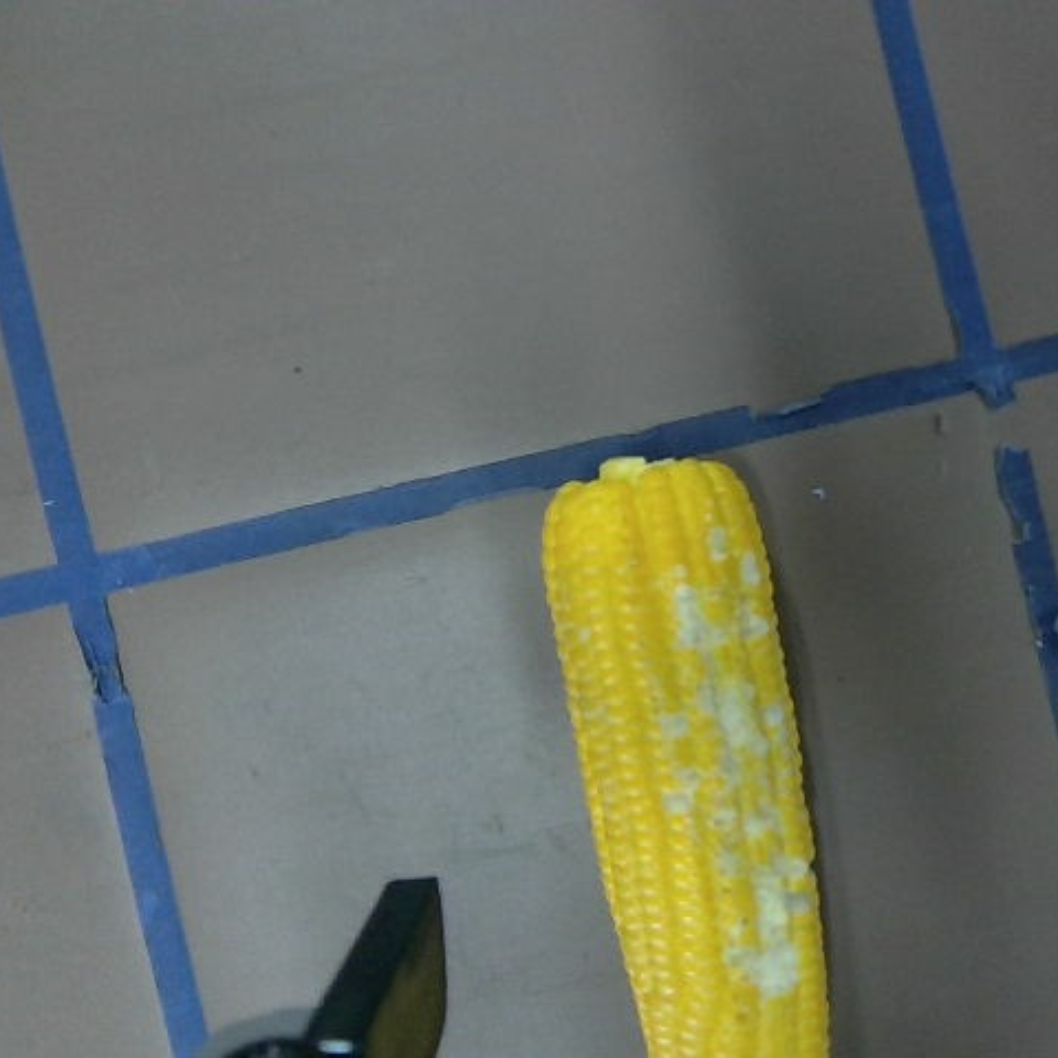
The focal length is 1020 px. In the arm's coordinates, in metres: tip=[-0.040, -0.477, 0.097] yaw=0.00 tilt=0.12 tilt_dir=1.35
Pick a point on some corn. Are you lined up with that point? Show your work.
Corn: pixel (697, 772)
Where the gripper would land: (717, 801)
Error right in the image ~ -0.005 m
Error up in the image ~ 0.006 m
Image right, in the arm's axes = (cos(yaw), sin(yaw)) = (cos(0.00), sin(0.00)) = (1.000, 0.000)
Image up, in the arm's axes = (-sin(yaw), cos(yaw)) = (0.000, 1.000)
Move = error right * image right + error up * image up = -0.005 * (1.000, 0.000) + 0.006 * (0.000, 1.000) = (-0.005, 0.006) m
Target = tip + move = (-0.040, -0.477) + (-0.005, 0.006) = (-0.045, -0.471) m
Length of the move = sqrt((-0.005)**2 + 0.006**2) = 0.008 m
Lined up (within 0.02 m)? 0.008 < 0.02, so yes
